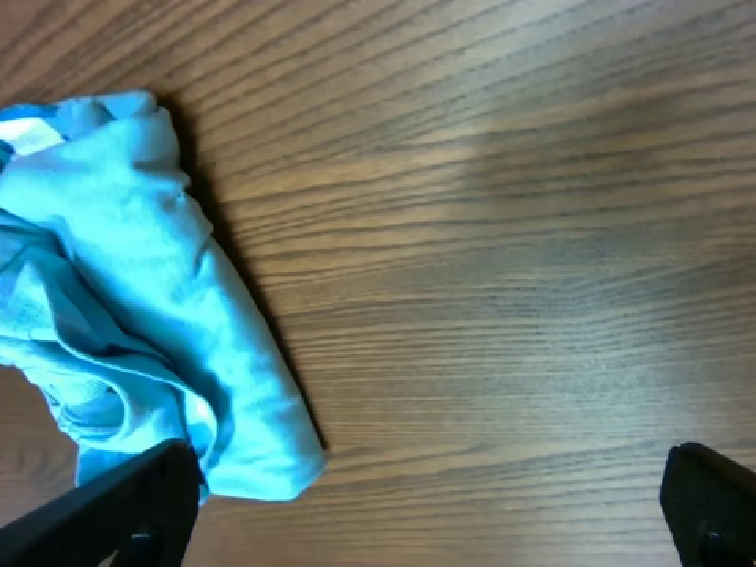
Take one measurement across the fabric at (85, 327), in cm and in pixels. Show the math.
Actual span ≈ 11.6 cm
Edge pixels: (7, 365), (227, 261)
Span in pixels = sqrt((227 - 7)^2 + (365 - 261)^2) = 243 px
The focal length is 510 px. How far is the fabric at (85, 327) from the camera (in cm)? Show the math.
Distance = focal length * actual span / span in pixels = 510 * 11.6 / 243 = 24.3 cm
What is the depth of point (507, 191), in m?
0.215
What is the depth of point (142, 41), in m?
0.234
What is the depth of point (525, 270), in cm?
22.7
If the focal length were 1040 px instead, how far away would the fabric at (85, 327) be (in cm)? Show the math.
Distance = focal length * actual span / span in pixels = 1040 * 11.6 / 243 = 49.6 cm
